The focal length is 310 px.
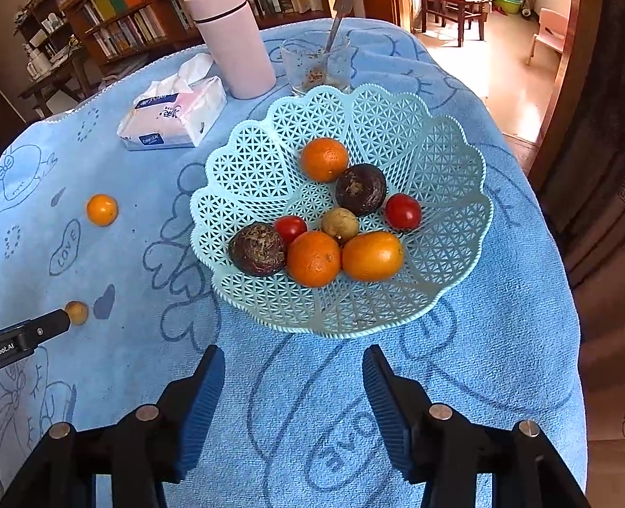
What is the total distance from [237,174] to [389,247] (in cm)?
14.4

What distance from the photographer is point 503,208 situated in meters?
0.207

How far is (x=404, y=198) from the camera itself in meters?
0.222

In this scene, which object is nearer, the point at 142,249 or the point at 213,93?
the point at 142,249

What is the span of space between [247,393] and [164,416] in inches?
5.71

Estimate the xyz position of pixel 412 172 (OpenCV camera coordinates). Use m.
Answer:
(0.084, -0.069, 0.248)

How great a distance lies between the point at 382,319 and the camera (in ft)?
0.574

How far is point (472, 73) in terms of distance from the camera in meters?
1.590

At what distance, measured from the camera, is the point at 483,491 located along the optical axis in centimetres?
13.1

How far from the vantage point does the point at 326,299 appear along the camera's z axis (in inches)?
8.45

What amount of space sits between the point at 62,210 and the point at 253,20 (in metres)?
0.360

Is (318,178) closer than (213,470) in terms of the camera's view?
No

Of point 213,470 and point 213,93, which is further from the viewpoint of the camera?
point 213,93

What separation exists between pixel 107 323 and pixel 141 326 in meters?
0.046

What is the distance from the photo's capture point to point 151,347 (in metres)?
0.231

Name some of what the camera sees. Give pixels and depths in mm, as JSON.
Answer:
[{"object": "pale blue lattice fruit basket", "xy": [447, 154], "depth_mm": 221}]

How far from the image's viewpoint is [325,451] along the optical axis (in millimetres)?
175

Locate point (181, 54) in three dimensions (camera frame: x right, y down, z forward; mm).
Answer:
(-217, -350, 427)
